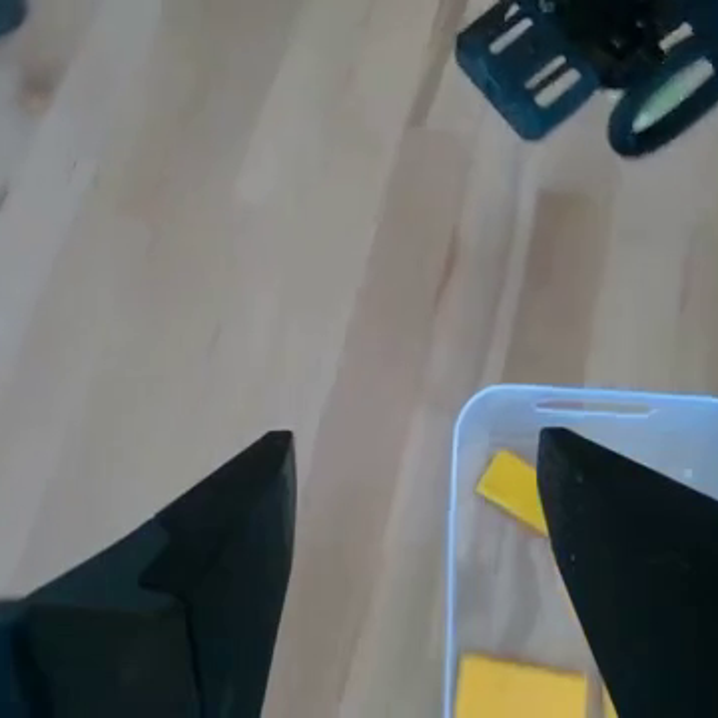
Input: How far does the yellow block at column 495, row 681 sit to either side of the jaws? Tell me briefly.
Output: Probably 56 millimeters right.
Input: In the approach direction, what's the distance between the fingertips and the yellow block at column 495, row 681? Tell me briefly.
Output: Approximately 144 millimeters.
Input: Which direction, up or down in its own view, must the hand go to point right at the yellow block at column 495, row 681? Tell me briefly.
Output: It's down.
